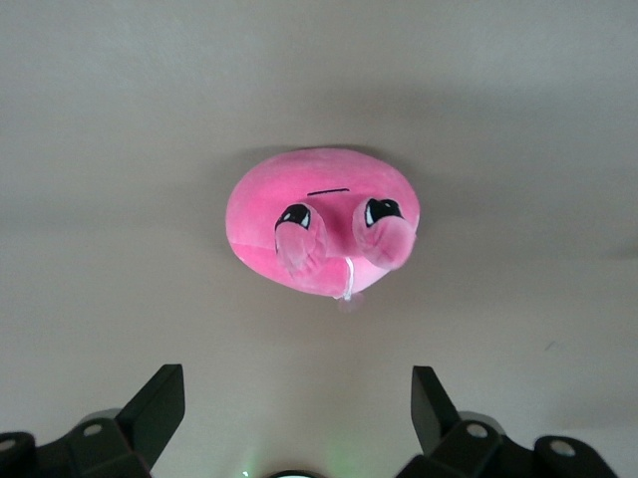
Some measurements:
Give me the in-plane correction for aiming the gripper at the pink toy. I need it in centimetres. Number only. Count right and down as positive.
2.8, -6.9
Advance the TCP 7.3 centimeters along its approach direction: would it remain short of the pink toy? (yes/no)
Yes.
